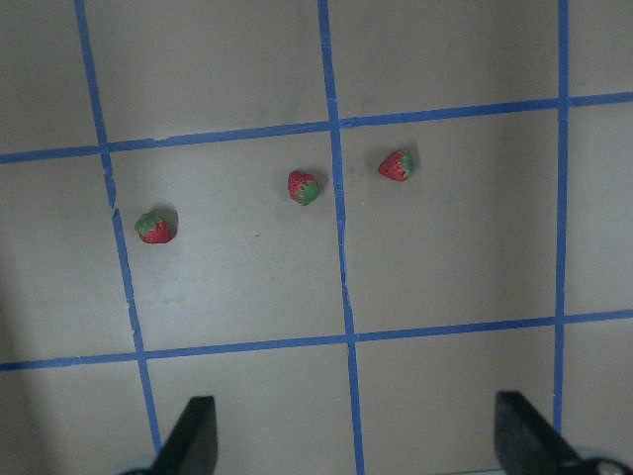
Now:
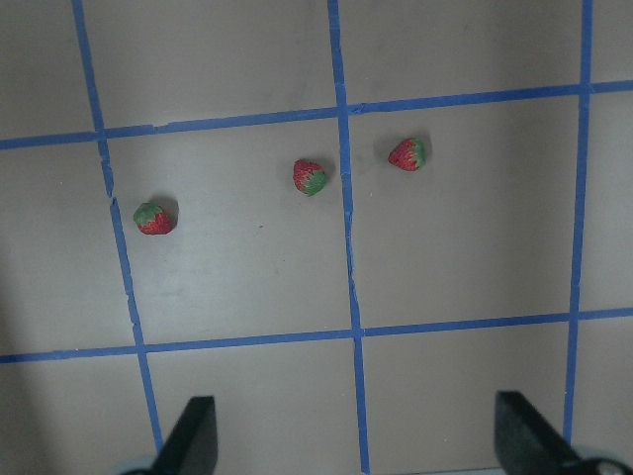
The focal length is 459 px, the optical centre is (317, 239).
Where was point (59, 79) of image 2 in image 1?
[65, 96]
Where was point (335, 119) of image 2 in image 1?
[328, 132]
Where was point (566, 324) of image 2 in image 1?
[552, 327]
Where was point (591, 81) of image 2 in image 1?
[569, 95]
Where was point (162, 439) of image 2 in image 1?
[161, 442]
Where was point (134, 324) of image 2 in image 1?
[134, 331]
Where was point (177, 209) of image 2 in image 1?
[177, 219]
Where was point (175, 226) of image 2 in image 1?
[175, 235]
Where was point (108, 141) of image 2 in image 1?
[111, 154]
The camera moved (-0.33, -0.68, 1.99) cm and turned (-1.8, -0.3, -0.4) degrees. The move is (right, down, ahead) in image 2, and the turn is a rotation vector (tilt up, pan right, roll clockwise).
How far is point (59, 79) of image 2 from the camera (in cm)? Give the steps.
Same point in image 1: (65, 96)
Lens distortion: small
Corrected for the turn = (65, 96) rotated by (1.8, 0.3, 0.4) degrees = (67, 79)
Shift in x = 67 - 59 = 8 px, too small to triangulate
Depth by eye ≈ 45.2 cm
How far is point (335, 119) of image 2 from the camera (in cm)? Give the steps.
Same point in image 1: (328, 132)
Lens distortion: small
Corrected for the turn = (328, 132) rotated by (1.8, 0.3, 0.4) degrees = (331, 117)
Shift in x = 331 - 335 = -4 px, too small to triangulate
Depth by eye ≈ 45.8 cm
